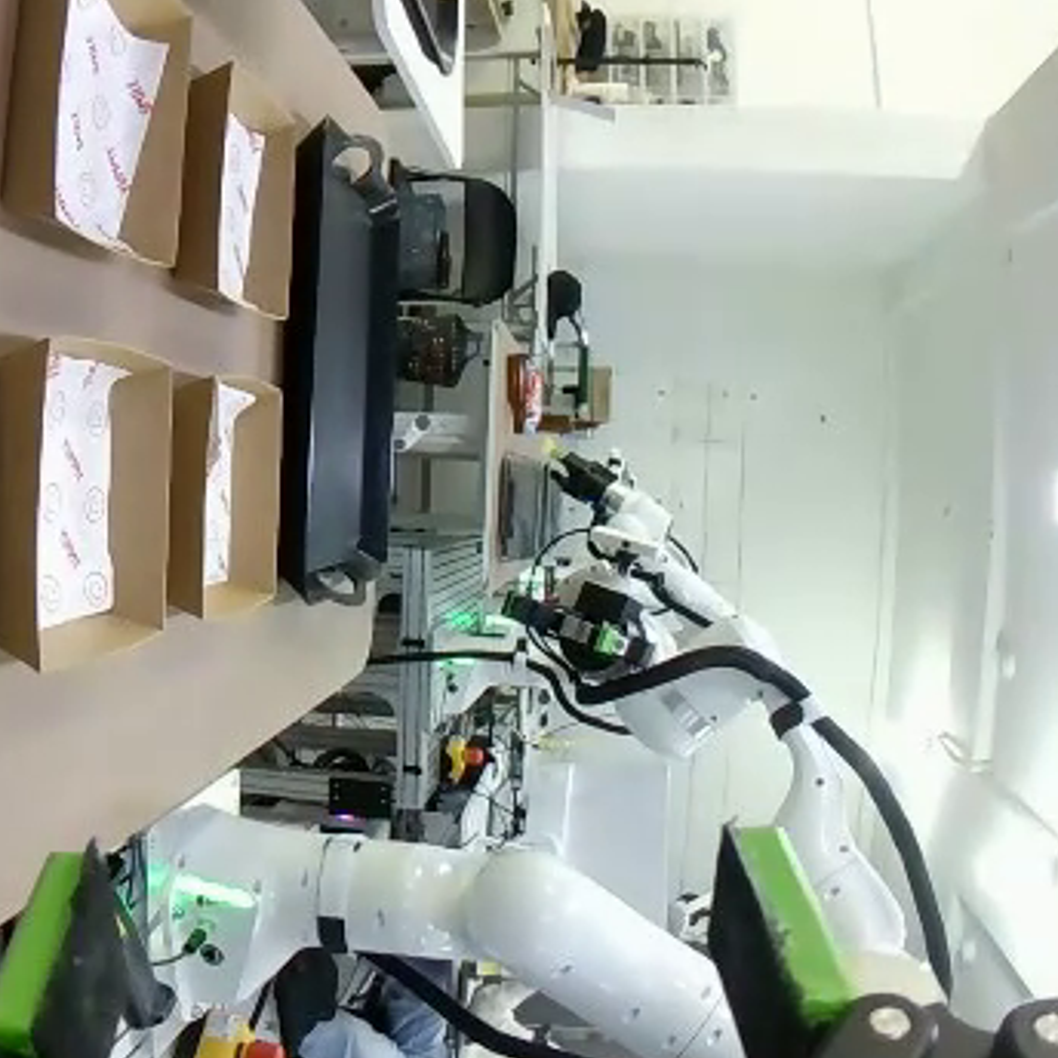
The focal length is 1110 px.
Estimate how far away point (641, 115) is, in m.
4.33
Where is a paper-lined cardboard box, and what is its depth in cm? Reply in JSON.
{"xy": [23, 619], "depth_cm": 45.8}
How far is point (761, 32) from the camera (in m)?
4.29
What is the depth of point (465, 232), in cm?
367.5
